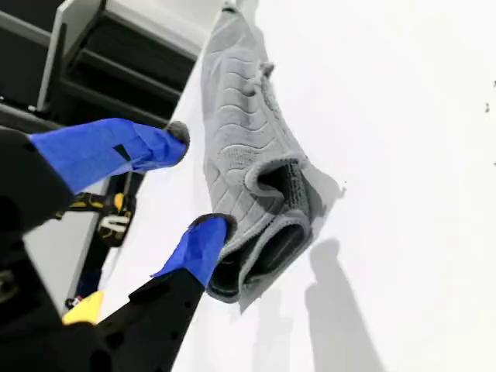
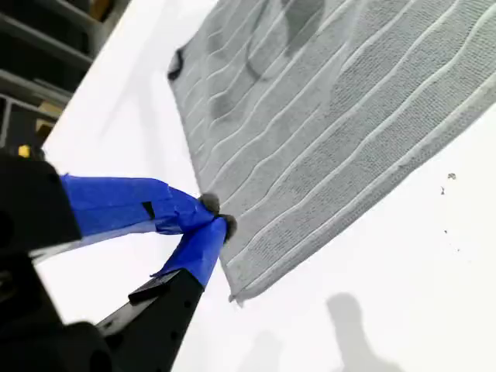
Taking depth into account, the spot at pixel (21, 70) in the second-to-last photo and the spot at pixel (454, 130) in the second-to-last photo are 1241 millimetres apart.
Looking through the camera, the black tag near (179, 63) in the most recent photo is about 397 millimetres away.
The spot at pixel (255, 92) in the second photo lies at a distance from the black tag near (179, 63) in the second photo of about 147 millimetres.
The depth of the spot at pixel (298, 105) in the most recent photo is 254 millimetres.
